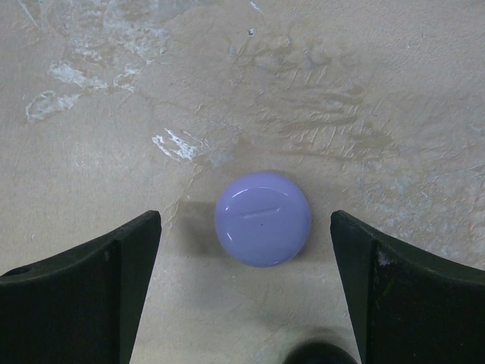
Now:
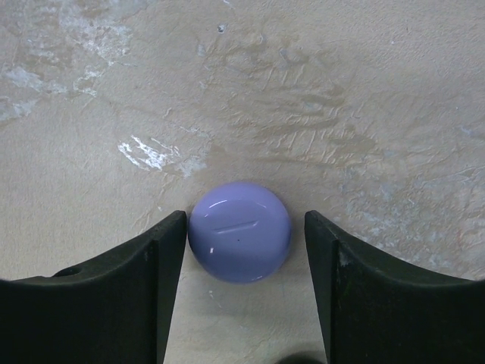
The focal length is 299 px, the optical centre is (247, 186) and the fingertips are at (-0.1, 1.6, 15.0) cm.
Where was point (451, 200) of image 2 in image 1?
[462, 194]
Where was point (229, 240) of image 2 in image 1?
[254, 224]
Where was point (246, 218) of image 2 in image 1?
[270, 204]
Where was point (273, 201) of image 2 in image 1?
[294, 190]
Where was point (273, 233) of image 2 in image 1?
[293, 219]
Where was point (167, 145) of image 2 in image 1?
[197, 138]
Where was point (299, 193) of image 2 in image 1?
[320, 184]
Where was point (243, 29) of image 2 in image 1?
[271, 32]
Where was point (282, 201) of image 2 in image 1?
[303, 191]
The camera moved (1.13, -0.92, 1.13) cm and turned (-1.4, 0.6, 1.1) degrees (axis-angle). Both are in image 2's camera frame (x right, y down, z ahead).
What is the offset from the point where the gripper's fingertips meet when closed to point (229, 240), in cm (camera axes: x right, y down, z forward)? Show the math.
Same point in image 1: (254, 224)
Lens distortion: small
Corrected for the turn = (254, 224) rotated by (1.4, -0.6, -1.1) degrees = (252, 216)
Disparity in y = 216 - 240 = -24 px
Pixels from centre = 216 - 186 = 30 px
Depth = (focal length · move down - pixels from centre · move ahead) / disparity = (299 · (-0.92) - 30 · 1.13) / (-24) = (-275.08 - 33.9) / (-24) = -308.98 / (-24) = 12.9 cm
Right of the camera = (x - centre x) · depth / focal length = (229 - 247) · 12.9 / 299 = -0.8 cm
Down from the camera = (y - centre y) · depth / focal length = (240 - 186) · 12.9 / 299 = 2.3 cm
Offset = (right, down, depth) - fingertips = (-0.8, 2.3, 12.9) - (-0.1, 1.6, 15.0) = (-0.7, 0.7, -2.1) cm
If I closed now, would that point be between the fingertips? maybe
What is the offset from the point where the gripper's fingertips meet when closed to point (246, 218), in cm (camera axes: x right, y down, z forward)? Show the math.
Same point in image 1: (270, 204)
Lens distortion: small
Corrected for the turn = (270, 204) rotated by (1.4, -0.6, -1.1) degrees = (267, 196)
Disparity in y = 196 - 218 = -22 px
Pixels from centre = 196 - 186 = 10 px
Depth = (focal length · move down - pixels from centre · move ahead) / disparity = (299 · (-0.92) - 10 · 1.13) / (-22) = (-275.08 - 11.3) / (-22) = -286.38 / (-22) = 13.0 cm
Right of the camera = (x - centre x) · depth / focal length = (246 - 247) · 13.0 / 299 = 0.0 cm
Down from the camera = (y - centre y) · depth / focal length = (218 - 186) · 13.0 / 299 = 1.4 cm
Offset = (right, down, depth) - fingertips = (0.0, 1.4, 13.0) - (-0.1, 1.6, 15.0) = (0.1, -0.2, -2.0) cm
If I closed now, would that point be between the fingertips? maybe
